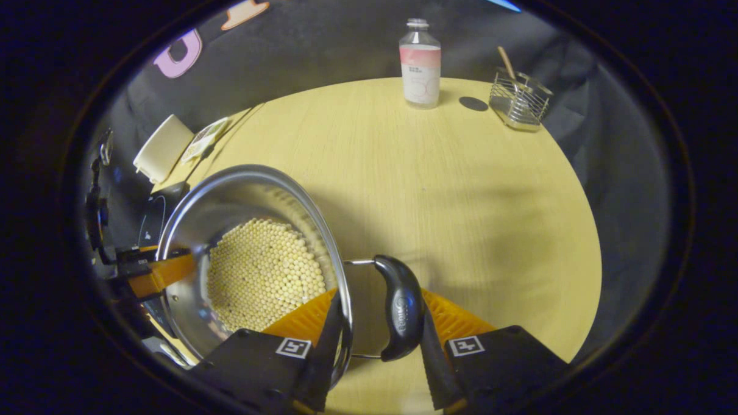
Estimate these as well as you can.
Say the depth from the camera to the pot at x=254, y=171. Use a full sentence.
The range from the camera to the pot at x=254, y=171 is 162 mm.
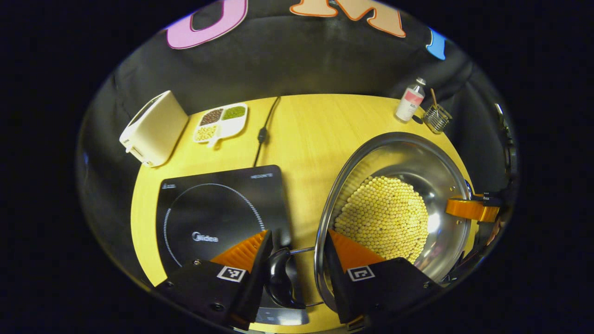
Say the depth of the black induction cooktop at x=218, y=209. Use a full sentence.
The range from the camera to the black induction cooktop at x=218, y=209 is 174 mm.
